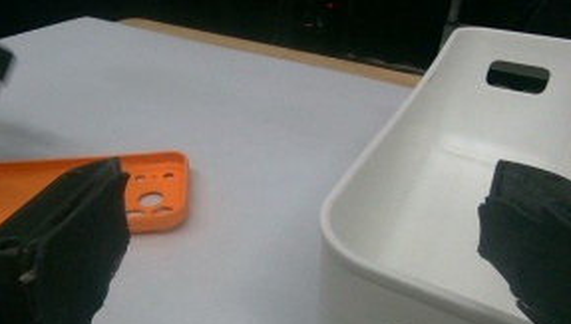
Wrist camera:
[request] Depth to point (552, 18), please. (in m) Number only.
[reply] 1.693
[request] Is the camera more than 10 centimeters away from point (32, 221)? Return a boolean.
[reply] false
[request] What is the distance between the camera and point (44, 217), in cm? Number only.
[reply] 6.8
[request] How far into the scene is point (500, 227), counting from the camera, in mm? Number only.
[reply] 89
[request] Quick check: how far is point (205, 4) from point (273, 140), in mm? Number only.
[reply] 1397
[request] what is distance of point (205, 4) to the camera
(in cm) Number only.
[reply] 160.1
